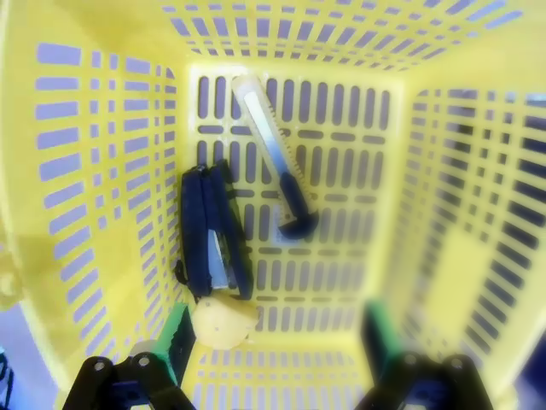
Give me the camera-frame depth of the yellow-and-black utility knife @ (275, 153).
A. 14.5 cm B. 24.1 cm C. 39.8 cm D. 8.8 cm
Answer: B
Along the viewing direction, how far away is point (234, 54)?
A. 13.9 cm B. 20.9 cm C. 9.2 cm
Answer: B
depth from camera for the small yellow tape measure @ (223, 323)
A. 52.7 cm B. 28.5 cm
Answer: B
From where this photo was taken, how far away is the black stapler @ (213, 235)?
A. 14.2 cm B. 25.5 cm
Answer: B
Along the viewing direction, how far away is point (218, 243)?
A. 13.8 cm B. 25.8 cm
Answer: B
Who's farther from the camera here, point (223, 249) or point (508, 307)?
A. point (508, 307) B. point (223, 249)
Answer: B
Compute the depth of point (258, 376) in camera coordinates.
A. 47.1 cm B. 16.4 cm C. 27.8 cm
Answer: C
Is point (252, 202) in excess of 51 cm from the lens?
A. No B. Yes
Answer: A
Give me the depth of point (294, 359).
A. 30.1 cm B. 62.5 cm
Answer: A
